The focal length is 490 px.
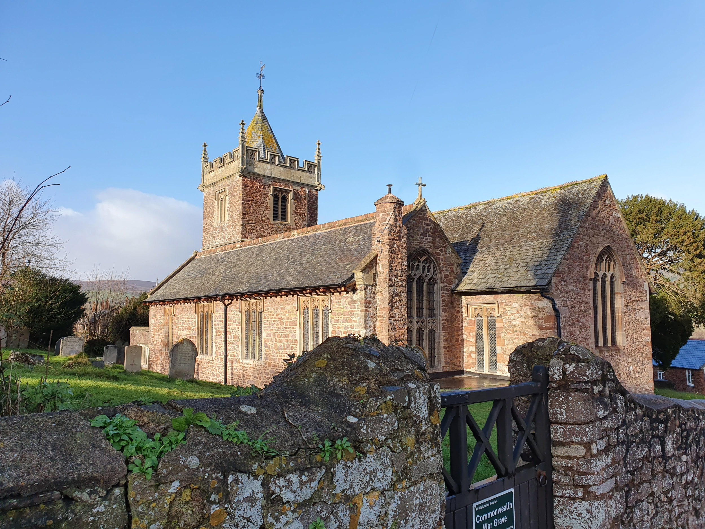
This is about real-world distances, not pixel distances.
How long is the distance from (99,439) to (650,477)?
19.4 feet

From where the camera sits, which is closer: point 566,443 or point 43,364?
point 566,443

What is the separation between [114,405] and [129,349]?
19713mm

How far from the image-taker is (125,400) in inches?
271

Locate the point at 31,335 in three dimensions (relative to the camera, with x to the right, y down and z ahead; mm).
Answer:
(-17484, 3851, 26484)

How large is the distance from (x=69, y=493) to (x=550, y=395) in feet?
13.8

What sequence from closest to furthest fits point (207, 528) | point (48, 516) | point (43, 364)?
1. point (48, 516)
2. point (207, 528)
3. point (43, 364)

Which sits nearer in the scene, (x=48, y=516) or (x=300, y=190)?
(x=48, y=516)

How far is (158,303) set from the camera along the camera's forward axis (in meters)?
25.2

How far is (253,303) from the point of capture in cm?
1902

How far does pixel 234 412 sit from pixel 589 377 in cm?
364

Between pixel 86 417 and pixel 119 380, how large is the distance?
13.5 meters

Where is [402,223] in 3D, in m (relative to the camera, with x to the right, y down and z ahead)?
(1.54, -1.27, 14.87)

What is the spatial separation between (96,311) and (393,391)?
3466cm

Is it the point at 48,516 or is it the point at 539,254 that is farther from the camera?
the point at 539,254

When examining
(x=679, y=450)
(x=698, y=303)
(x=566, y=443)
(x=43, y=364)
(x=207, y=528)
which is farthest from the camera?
(x=698, y=303)

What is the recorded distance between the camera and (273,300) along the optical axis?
59.1 ft

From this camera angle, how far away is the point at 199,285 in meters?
23.4

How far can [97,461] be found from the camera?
1.84 metres

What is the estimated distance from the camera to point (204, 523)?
2.05m

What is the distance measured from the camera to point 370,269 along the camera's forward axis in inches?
570

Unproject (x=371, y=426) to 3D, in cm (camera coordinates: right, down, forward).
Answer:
(10, 89, 267)

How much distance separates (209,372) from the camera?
843 inches
